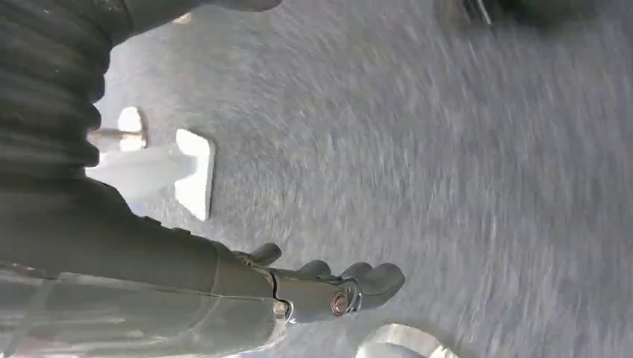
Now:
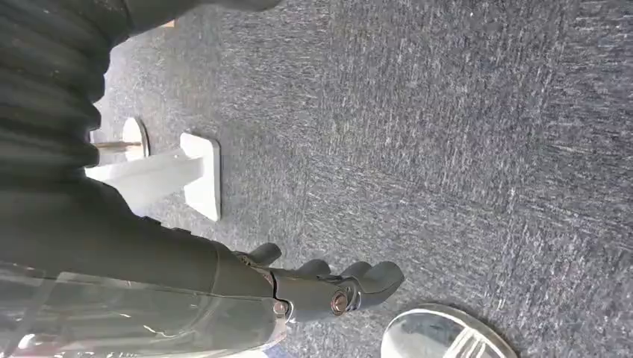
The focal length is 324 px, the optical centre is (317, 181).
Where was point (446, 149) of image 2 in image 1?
[435, 174]
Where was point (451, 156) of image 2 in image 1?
[440, 182]
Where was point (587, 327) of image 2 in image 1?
out of view
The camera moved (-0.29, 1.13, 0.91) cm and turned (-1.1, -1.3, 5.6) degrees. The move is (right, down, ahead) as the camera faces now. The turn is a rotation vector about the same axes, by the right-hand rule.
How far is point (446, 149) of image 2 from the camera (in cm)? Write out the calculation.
Match in image 1: (435, 174)
Lens distortion: small
Corrected for the turn = (435, 174) rotated by (1.1, 1.3, -5.6) degrees = (442, 156)
Parallax in y = 156 - 149 = 7 px, too small to triangulate
Depth by eye ~ 53.9 cm
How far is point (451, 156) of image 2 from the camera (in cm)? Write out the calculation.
Match in image 1: (440, 182)
Lens distortion: small
Corrected for the turn = (440, 182) rotated by (1.1, 1.3, -5.6) degrees = (448, 163)
Parallax in y = 163 - 156 = 7 px, too small to triangulate
Depth by eye ~ 53.5 cm
